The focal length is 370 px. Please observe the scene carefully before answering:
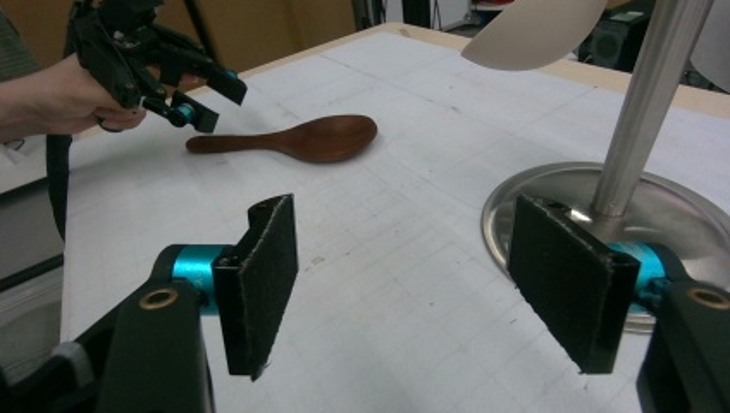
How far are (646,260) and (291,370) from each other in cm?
17.5

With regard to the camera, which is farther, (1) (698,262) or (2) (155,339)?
(1) (698,262)

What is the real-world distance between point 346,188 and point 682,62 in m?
0.223

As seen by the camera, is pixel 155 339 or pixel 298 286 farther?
pixel 298 286

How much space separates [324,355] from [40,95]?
34.4 centimetres

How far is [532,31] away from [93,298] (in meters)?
0.324

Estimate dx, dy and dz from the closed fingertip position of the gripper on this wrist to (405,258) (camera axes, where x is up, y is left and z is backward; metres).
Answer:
(-0.026, -0.018, -0.134)

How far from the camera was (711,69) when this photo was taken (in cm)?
21.6

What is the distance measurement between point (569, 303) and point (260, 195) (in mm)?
286

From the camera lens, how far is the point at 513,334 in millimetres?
194

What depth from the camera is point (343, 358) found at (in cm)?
20.0

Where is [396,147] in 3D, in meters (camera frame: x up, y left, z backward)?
(0.057, -0.031, -0.355)

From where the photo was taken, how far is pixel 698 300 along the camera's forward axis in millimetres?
61

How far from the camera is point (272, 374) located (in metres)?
0.199

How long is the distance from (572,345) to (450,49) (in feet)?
1.750

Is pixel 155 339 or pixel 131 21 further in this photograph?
pixel 131 21

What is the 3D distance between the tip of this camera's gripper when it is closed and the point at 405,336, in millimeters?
112

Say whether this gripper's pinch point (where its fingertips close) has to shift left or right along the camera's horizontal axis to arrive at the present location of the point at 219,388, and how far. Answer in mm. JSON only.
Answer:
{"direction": "left", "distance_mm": 86}

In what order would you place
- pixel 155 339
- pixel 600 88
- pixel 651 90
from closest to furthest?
pixel 155 339 → pixel 651 90 → pixel 600 88

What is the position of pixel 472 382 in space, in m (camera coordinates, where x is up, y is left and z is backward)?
(-0.085, -0.052, -0.180)

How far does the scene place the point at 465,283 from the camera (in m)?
0.224

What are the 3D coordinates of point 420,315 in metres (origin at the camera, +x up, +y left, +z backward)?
(-0.062, -0.032, -0.212)

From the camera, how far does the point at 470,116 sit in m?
0.378

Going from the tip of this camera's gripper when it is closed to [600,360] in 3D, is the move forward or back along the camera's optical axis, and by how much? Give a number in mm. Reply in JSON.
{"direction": "back", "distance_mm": 40}

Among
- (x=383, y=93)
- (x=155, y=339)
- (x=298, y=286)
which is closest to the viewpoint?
(x=155, y=339)

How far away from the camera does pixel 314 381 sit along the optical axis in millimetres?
193

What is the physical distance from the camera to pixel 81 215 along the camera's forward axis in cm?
35.0
